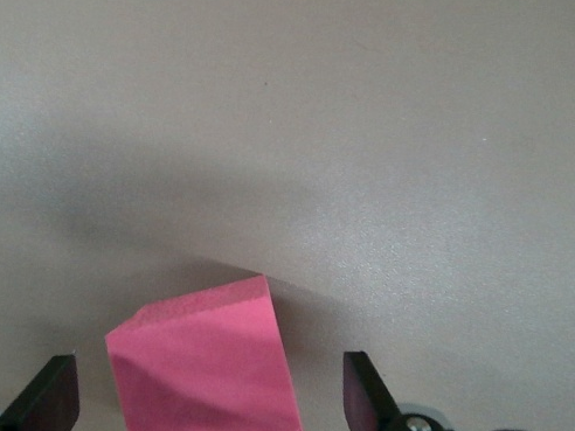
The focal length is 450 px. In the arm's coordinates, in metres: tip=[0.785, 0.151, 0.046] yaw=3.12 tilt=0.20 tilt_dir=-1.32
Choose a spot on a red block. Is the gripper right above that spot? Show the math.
Red block: pixel (210, 386)
Where the gripper would land: (211, 359)
Error right in the picture: about 0.001 m
Error up in the picture: about -0.006 m
Picture right, in the arm's axes = (cos(yaw), sin(yaw)) = (cos(3.12), sin(3.12)) = (-1.000, 0.022)
Picture up, in the arm's axes = (-sin(yaw), cos(yaw)) = (-0.022, -1.000)
Move = error right * picture right + error up * picture up = 0.001 * (-1.000, 0.022) + (-0.006) * (-0.022, -1.000) = (-0.001, 0.006) m
New position = tip + move = (0.785, 0.151) + (-0.001, 0.006) = (0.784, 0.157) m
Length of the move = sqrt((-0.001)^2 + 0.006^2) = 0.006 m
Lined up (within 0.02 m)? 0.006 < 0.02, so yes
